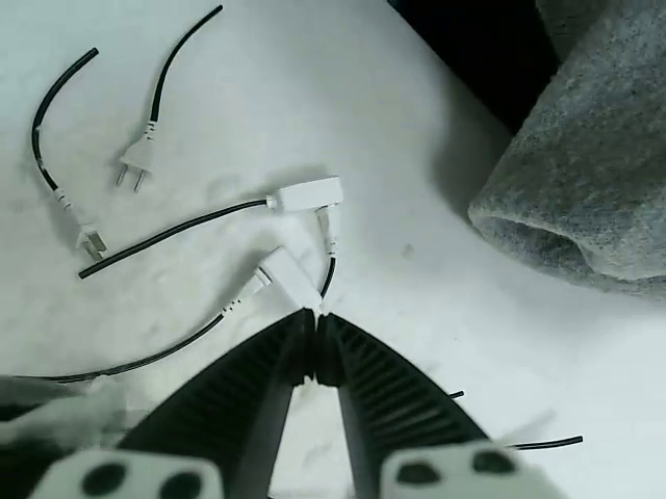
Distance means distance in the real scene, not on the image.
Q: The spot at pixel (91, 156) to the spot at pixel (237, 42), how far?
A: around 5.9 inches
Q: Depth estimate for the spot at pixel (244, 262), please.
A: around 13.4 inches
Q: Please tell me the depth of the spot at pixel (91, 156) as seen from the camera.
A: around 13.3 inches
